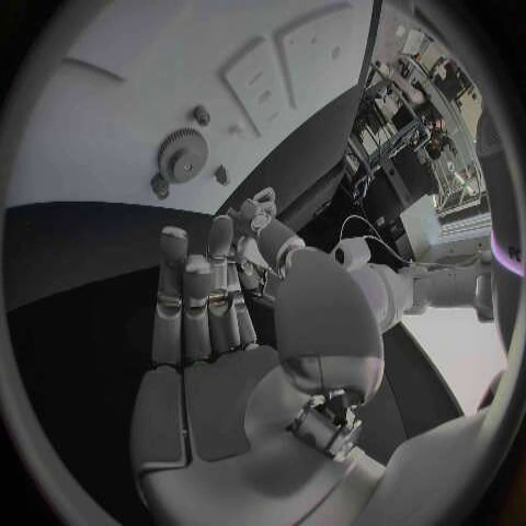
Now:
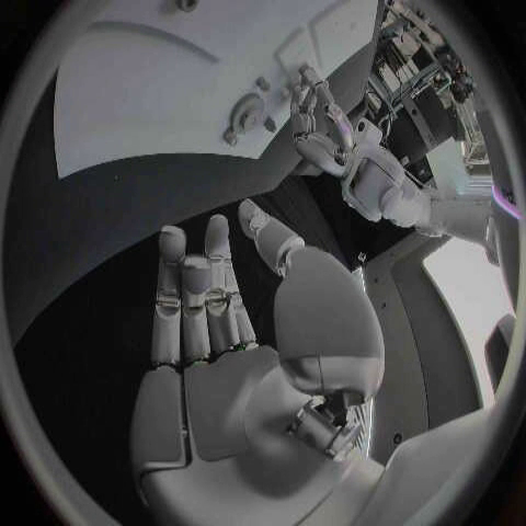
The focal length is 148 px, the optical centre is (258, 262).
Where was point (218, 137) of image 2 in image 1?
[144, 186]
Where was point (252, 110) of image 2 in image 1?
[185, 151]
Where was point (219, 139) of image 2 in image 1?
[146, 189]
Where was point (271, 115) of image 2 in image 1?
[223, 163]
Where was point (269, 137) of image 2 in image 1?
[222, 191]
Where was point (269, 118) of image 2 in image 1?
[220, 167]
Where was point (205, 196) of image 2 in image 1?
[146, 252]
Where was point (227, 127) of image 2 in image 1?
[154, 173]
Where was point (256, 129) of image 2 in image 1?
[200, 180]
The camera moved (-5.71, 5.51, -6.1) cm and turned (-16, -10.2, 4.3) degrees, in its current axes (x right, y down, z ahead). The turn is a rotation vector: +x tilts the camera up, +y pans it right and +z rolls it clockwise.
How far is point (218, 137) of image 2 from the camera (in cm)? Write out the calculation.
In image 1: (144, 186)
Lens distortion: too large to triangulate
Estimated depth ~ 20.1 cm
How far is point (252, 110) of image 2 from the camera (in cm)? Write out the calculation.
In image 1: (185, 151)
Lens distortion: too large to triangulate
Estimated depth ~ 17.5 cm
